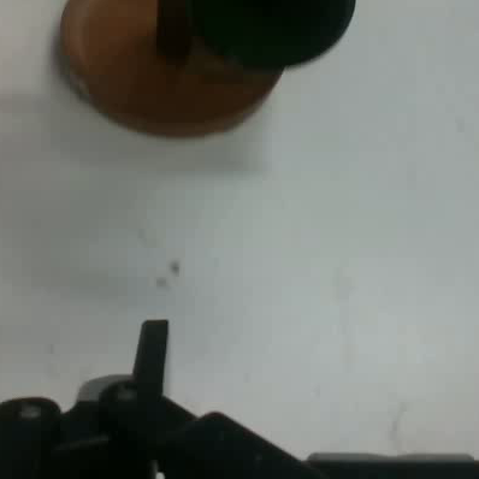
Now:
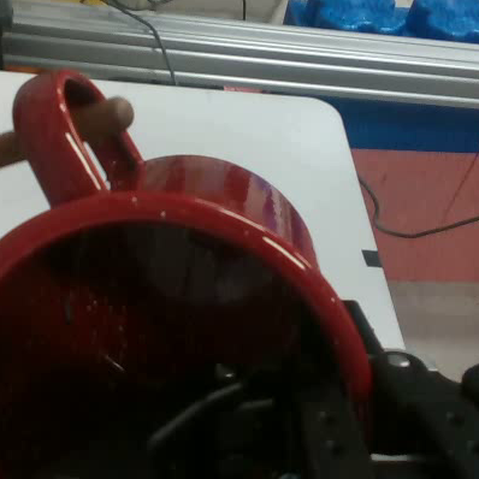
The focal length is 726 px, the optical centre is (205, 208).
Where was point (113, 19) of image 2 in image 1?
out of view
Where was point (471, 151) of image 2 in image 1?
out of view
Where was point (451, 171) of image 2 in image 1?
out of view
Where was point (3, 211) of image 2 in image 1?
out of view
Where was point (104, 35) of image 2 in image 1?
out of view
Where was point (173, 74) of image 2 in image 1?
out of view
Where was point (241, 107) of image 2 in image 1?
out of view
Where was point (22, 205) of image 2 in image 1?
out of view
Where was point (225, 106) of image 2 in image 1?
out of view
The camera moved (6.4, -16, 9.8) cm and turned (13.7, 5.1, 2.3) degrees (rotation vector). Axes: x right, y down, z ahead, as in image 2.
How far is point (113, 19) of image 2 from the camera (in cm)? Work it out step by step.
Match in image 1: out of view, so can't triangulate
Depth ≈ 88.3 cm
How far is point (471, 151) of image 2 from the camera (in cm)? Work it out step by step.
Match in image 1: out of view, so can't triangulate
Depth ≈ 112.5 cm
